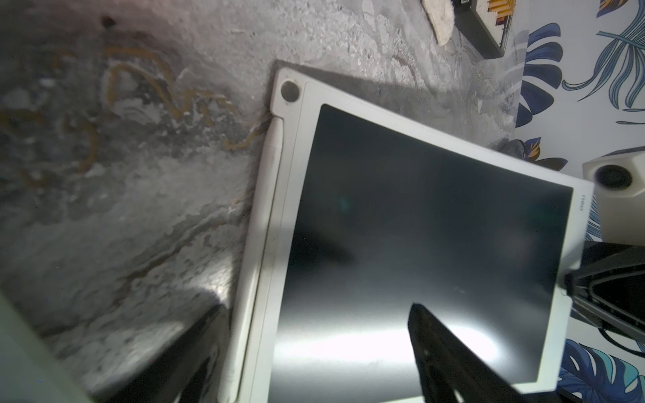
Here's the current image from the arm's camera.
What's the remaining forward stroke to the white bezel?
3.9 centimeters
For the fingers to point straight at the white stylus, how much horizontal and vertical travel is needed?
left by 1.9 centimeters, up by 6.1 centimeters
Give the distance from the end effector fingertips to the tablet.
6.4 centimeters
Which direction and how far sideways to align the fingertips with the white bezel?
left by 0.9 centimeters
